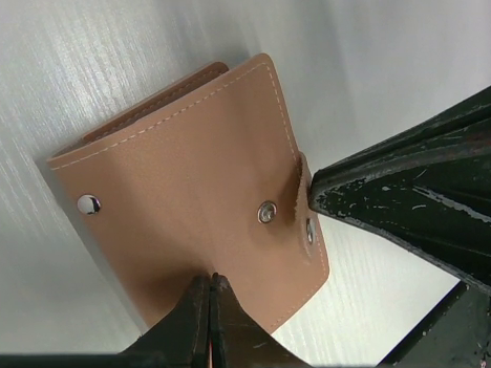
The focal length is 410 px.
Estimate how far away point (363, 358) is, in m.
0.245
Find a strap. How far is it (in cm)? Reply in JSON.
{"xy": [313, 228], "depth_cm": 16.8}
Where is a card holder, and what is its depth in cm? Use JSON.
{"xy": [182, 207], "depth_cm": 13.5}
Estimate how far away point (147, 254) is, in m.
0.135
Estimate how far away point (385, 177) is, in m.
0.134
